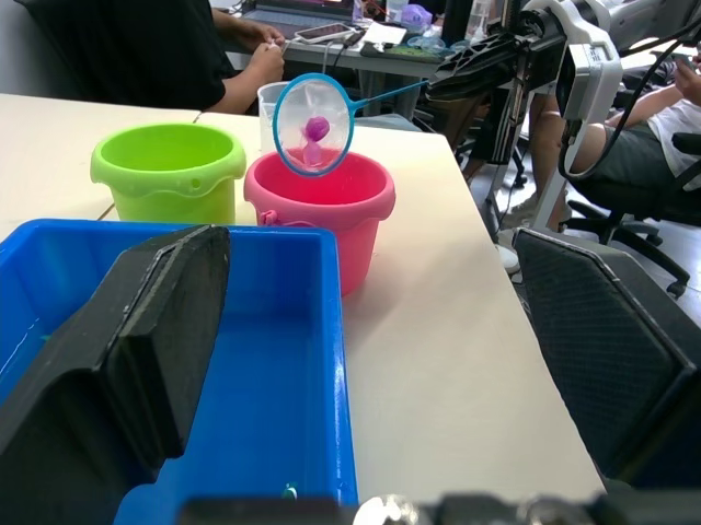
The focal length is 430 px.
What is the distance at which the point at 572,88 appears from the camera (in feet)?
0.957

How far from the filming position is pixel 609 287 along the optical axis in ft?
0.218

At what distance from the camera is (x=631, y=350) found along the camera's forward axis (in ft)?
0.204

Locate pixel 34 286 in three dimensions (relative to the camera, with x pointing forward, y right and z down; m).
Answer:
(0.250, -0.184, 0.015)

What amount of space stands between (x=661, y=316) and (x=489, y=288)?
30.4 cm

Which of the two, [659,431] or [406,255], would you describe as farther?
[406,255]

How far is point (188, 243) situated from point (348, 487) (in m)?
0.103

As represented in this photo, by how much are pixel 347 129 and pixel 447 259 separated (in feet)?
0.488

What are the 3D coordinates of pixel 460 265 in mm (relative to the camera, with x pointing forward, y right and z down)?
(377, 101, 3)

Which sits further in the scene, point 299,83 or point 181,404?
point 299,83

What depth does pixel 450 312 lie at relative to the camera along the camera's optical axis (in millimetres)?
328

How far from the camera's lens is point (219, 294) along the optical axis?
9.1cm

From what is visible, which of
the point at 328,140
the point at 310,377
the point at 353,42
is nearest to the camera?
the point at 310,377

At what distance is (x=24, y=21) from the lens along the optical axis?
772 millimetres

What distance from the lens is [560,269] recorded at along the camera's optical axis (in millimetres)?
80

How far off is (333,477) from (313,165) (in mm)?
229

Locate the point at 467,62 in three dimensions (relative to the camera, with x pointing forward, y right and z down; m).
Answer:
(0.315, 0.090, -0.148)

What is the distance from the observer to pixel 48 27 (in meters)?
0.789

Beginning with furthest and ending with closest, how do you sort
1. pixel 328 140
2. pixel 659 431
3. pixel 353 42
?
pixel 353 42, pixel 328 140, pixel 659 431

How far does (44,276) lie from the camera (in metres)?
0.258

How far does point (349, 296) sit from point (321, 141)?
0.119 m

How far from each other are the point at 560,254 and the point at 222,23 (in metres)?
1.229

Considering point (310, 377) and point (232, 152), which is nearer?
point (310, 377)
